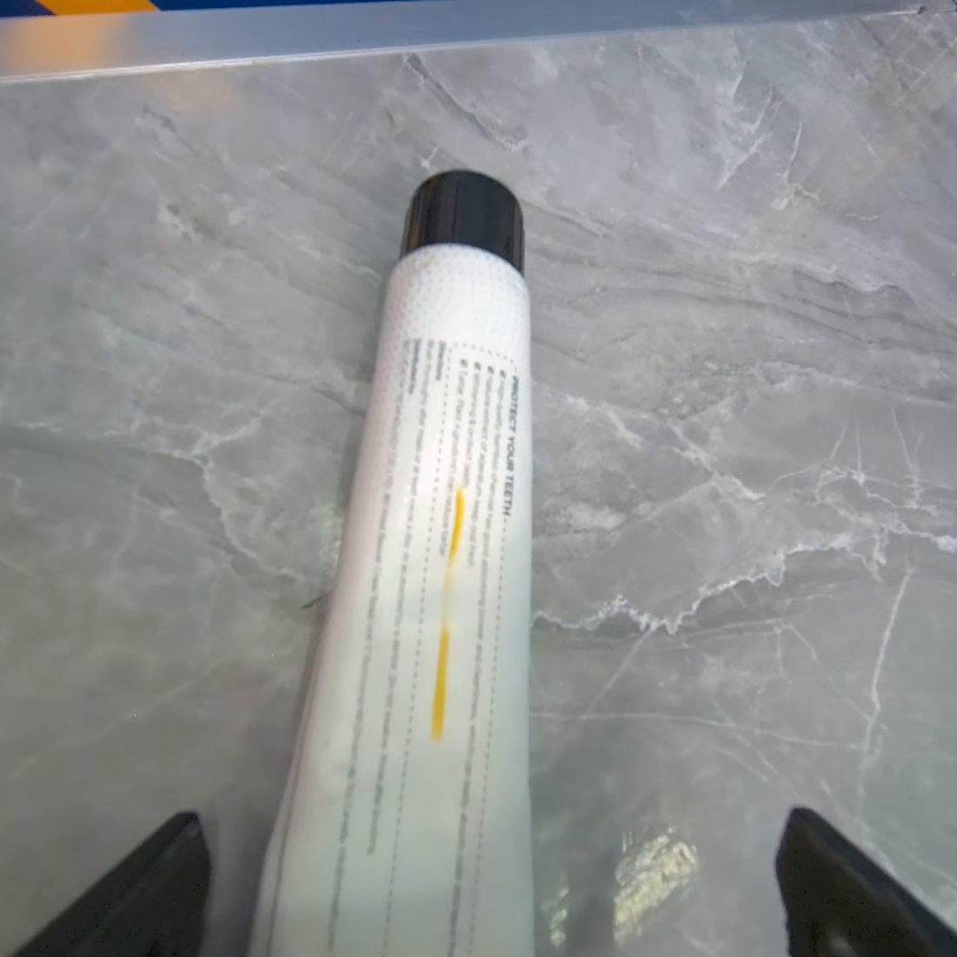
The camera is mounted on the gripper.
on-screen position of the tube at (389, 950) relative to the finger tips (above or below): below
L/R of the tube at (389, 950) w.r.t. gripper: left
